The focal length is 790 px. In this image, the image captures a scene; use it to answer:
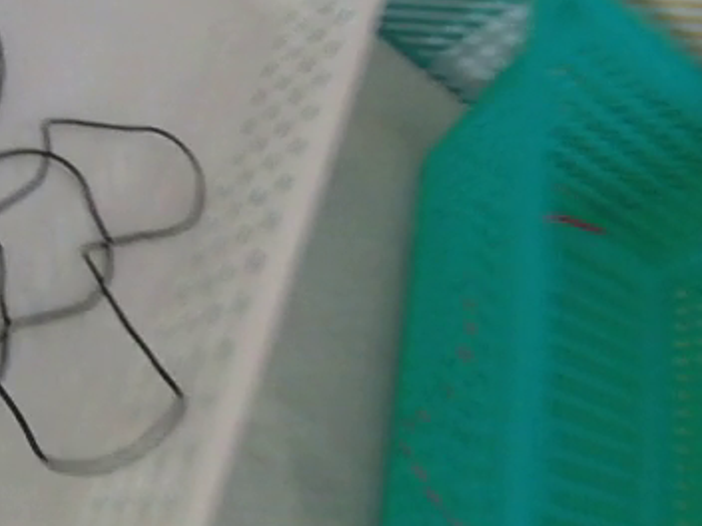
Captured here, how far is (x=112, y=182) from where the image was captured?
0.286m

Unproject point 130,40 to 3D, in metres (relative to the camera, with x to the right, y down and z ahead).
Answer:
(-0.084, -0.084, 0.304)

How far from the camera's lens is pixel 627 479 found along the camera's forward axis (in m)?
0.426

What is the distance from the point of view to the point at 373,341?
1.137ft

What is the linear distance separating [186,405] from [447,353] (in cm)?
11.7

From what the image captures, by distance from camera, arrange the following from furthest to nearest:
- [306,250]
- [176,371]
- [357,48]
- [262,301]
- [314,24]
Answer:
[306,250], [314,24], [357,48], [176,371], [262,301]

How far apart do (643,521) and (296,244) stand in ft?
0.984

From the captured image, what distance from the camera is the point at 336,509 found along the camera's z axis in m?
0.314

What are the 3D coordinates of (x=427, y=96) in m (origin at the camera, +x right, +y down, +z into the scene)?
(0.039, -0.085, 0.408)

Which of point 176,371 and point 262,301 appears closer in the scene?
point 262,301

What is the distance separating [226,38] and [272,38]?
20 mm

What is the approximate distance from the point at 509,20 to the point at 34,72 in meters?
0.230

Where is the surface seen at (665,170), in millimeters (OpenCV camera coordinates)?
(167, -49, 419)

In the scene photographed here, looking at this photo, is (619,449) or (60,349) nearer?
(60,349)

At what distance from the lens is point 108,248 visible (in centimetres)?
27.8

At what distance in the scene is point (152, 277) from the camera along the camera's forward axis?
28.6 centimetres

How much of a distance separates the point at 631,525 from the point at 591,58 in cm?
24.8

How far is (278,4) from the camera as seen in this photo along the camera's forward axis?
34.3 cm

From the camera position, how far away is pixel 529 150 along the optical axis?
282 millimetres

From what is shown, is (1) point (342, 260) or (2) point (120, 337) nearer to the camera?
(2) point (120, 337)

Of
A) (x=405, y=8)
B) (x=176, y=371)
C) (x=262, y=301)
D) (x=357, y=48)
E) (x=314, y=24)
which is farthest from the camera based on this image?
(x=405, y=8)

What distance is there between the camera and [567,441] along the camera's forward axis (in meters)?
0.403

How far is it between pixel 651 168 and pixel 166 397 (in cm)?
29.5
